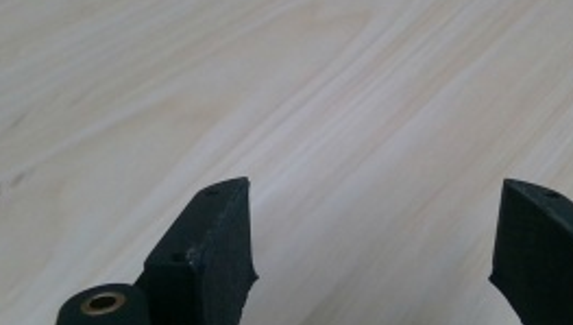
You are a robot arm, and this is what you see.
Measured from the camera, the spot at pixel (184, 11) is 207 mm away.
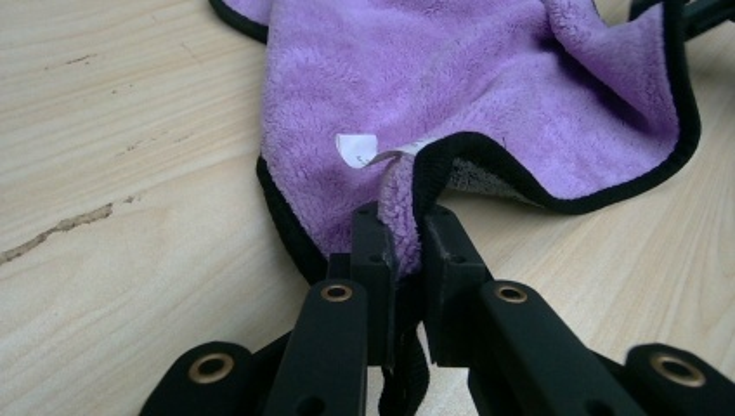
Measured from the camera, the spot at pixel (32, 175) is 139 mm away.
